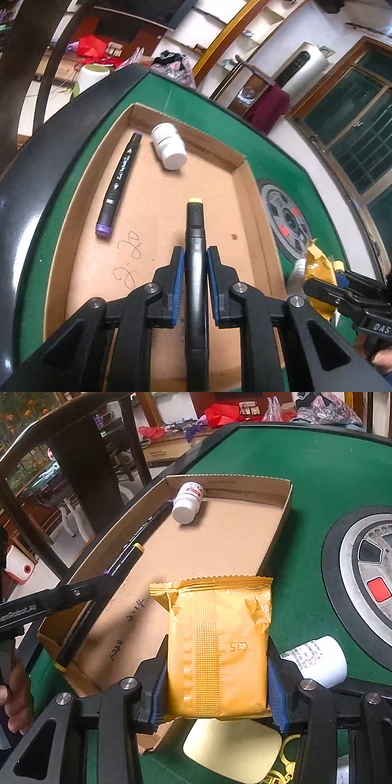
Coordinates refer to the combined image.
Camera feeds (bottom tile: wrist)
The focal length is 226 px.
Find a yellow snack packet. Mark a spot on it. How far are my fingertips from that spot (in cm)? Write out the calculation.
Where the fingertips would meet: pixel (217, 644), depth ≈ 12.9 cm
Yellow snack packet: pixel (219, 644), depth ≈ 9.5 cm
Ahead = object depth − fingertip depth = 9.5 − 12.9 = -3.4 cm
Right of the fingertips ≈ 0.1 cm
Down from the fingertips ≈ -0.9 cm
Total distance = √(ahead² + right² + down²) = √((-3.4)² + 0.1² + (-0.9)²) = 3.5 cm
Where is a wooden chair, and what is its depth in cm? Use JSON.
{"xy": [72, 439], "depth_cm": 29.8}
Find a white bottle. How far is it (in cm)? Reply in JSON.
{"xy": [322, 659], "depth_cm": 12.0}
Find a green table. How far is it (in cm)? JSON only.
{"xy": [329, 476], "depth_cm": 30.3}
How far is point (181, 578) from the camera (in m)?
0.240
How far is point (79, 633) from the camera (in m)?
0.214
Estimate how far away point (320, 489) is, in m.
0.288
